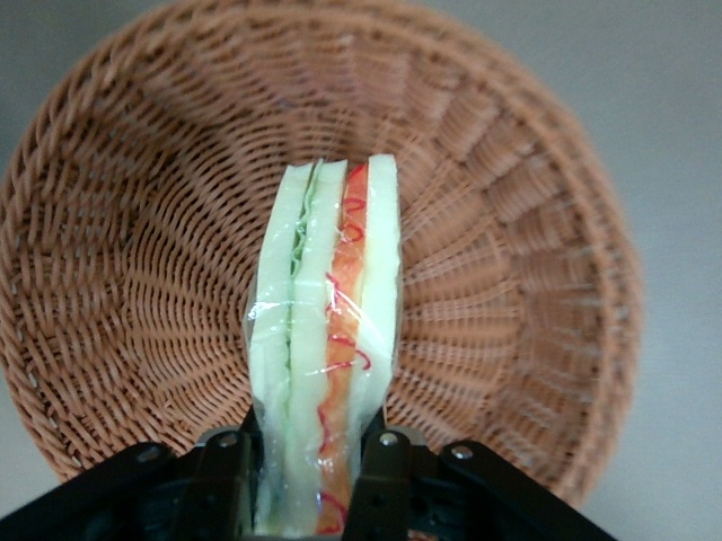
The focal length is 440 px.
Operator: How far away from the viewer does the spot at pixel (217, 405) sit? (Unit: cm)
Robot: Around 24.9 centimeters
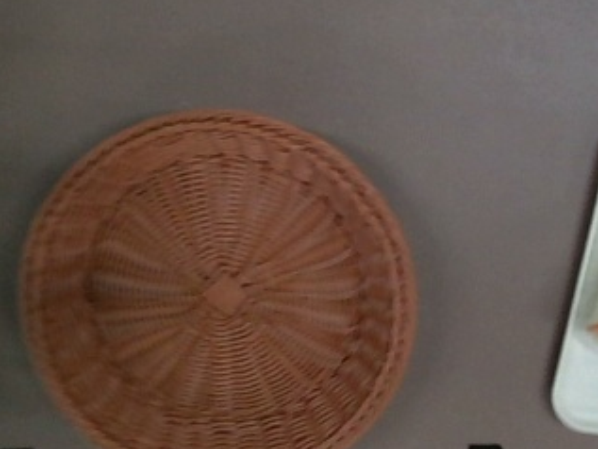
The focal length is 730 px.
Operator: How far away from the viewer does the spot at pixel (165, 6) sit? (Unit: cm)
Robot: Around 56.0 centimeters
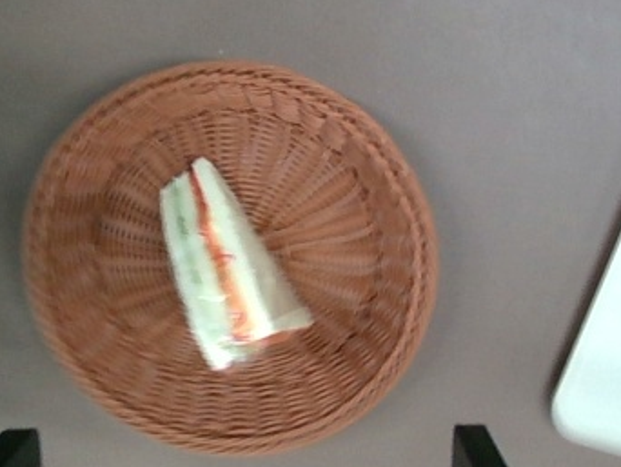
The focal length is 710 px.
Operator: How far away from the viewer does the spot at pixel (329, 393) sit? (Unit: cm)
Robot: Around 54.4 centimeters
